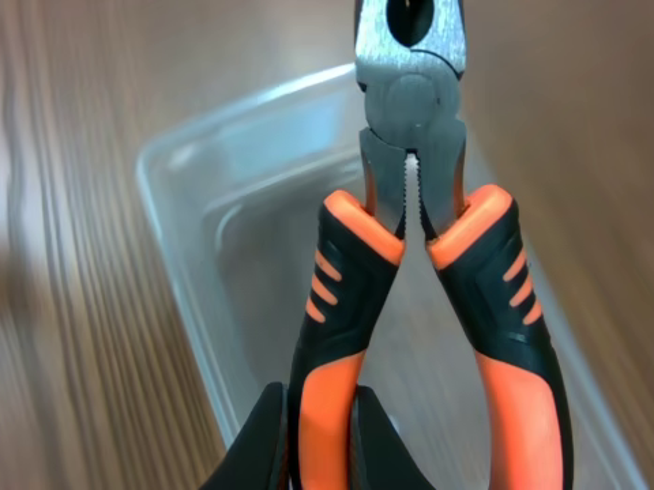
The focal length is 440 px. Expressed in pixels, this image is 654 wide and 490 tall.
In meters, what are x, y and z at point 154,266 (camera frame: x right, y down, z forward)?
(-0.128, 0.016, 0.325)

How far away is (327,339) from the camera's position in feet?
0.267

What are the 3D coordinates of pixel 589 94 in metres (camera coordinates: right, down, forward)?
(0.223, -0.128, 0.377)

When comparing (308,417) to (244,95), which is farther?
(244,95)

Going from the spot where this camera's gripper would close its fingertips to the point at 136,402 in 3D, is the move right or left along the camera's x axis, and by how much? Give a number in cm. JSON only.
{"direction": "left", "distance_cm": 13.0}

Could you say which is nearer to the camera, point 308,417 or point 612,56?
point 308,417

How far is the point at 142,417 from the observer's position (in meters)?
0.301

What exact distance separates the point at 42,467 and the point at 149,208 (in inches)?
7.50

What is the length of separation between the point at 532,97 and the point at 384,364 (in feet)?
0.833

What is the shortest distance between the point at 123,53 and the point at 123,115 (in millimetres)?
57

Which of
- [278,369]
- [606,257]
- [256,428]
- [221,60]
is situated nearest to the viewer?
[256,428]

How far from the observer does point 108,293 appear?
31.9cm

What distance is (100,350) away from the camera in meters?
0.309

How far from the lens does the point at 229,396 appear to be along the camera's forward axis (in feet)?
1.007

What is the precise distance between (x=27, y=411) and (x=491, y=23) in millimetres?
476

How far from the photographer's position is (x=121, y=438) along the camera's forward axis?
0.975ft

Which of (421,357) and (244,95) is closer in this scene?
(421,357)

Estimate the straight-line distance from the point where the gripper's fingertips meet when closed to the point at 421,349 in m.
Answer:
0.241

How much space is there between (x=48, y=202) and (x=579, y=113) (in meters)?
0.434

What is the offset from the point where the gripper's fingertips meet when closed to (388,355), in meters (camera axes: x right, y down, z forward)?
(0.046, 0.045, 0.224)

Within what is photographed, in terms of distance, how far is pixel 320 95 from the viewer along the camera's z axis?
1.191 ft

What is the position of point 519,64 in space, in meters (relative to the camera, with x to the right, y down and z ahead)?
(0.166, -0.155, 0.380)

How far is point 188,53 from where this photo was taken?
0.366 metres

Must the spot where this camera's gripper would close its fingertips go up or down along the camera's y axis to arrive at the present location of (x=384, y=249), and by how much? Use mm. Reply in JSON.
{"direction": "up", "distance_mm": 34}

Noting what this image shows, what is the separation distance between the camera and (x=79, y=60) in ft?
1.183

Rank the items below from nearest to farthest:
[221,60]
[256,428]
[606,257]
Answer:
1. [256,428]
2. [606,257]
3. [221,60]
